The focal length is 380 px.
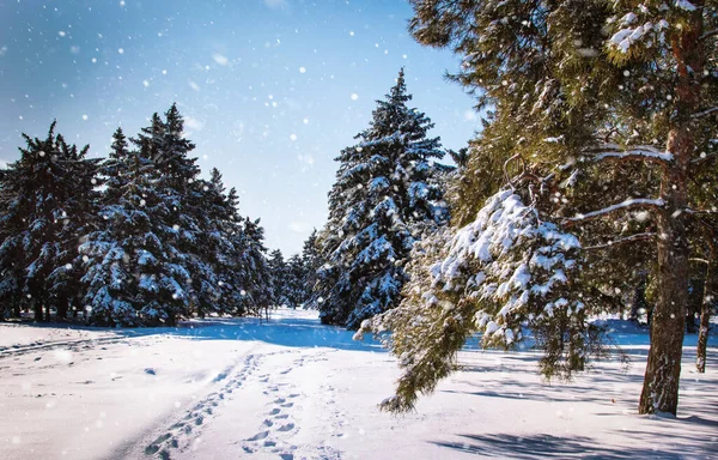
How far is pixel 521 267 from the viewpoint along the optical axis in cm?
363

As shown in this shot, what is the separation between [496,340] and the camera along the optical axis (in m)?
3.66

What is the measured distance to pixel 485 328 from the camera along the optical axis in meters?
3.95

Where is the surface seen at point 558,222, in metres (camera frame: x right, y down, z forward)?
(2.23, -0.09, 4.24)

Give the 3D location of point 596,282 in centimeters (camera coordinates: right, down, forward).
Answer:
(358, 78, 570)

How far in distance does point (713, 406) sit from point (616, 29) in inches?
229

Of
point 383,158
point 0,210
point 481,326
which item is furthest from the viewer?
point 0,210

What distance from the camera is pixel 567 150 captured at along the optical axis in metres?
4.43

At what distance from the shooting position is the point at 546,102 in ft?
15.3

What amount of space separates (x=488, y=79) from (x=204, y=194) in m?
26.1

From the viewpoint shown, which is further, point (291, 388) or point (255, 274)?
point (255, 274)

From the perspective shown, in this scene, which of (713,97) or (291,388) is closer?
(713,97)

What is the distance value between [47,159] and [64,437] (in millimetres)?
26689

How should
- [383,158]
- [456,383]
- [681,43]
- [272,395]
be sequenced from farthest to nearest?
[383,158] → [456,383] → [272,395] → [681,43]

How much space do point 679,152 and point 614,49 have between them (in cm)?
214

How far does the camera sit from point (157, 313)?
2161cm

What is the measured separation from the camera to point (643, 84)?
173 inches

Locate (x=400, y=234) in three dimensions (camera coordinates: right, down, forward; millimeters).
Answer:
(2088, 212, 19141)

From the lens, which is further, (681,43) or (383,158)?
(383,158)

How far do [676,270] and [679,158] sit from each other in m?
1.39

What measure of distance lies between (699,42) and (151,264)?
23487 millimetres

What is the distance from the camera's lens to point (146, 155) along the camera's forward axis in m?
26.5

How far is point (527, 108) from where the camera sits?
507cm
